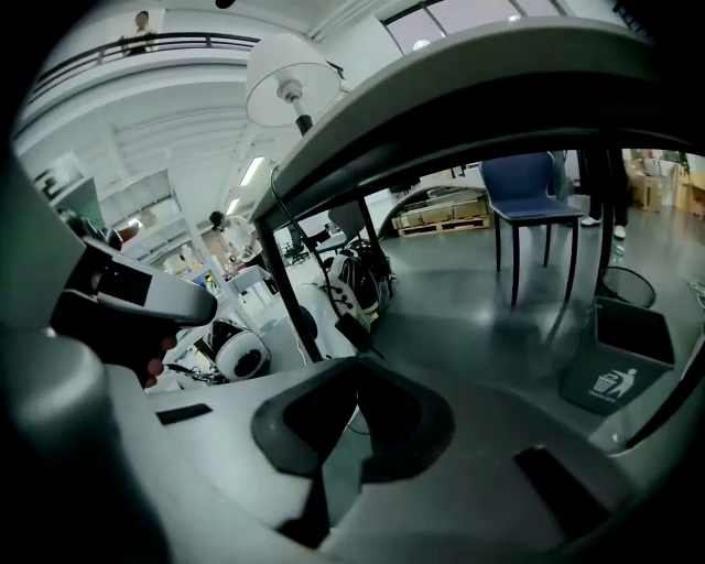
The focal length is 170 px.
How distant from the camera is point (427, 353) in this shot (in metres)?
0.655

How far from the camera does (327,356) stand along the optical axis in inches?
28.90

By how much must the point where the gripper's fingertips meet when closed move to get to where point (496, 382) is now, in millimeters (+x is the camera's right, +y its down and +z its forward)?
(495, 323, 312)

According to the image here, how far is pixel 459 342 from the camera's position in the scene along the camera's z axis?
0.630 metres

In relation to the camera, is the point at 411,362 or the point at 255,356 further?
the point at 255,356

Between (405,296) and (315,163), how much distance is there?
998mm

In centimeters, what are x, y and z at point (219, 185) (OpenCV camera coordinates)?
(-339.1, -223.4, 313.0)

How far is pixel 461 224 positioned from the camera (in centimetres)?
171.0

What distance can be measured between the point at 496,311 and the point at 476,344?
9.05 inches

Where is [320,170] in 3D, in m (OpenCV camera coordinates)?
(-0.056, -0.162, 0.228)

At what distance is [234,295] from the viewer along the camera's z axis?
1146 mm

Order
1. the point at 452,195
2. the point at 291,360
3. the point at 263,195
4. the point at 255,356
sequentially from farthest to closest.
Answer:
the point at 452,195
the point at 291,360
the point at 255,356
the point at 263,195

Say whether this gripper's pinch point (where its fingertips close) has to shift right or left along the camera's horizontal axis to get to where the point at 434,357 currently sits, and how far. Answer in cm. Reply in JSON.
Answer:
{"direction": "right", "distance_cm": 33.6}

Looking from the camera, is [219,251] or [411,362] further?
[219,251]

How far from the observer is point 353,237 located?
136.0 centimetres

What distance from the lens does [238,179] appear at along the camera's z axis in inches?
125.12

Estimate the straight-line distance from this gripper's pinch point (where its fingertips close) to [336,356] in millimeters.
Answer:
701

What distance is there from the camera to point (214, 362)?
2.678ft

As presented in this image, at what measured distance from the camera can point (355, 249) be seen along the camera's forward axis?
1.126m

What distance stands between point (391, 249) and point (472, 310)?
136.2 centimetres

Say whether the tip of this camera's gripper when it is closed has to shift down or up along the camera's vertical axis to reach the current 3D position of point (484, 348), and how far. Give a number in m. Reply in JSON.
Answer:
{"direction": "down", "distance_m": 0.246}

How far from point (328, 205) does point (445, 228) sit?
175.6cm

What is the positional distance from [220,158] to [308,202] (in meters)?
3.806

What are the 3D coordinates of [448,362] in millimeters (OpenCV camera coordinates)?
(370, 351, 573)

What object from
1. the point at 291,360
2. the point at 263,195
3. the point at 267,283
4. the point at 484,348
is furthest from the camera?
the point at 267,283

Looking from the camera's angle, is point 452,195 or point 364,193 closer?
point 364,193

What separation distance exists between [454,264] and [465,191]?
115.0 cm
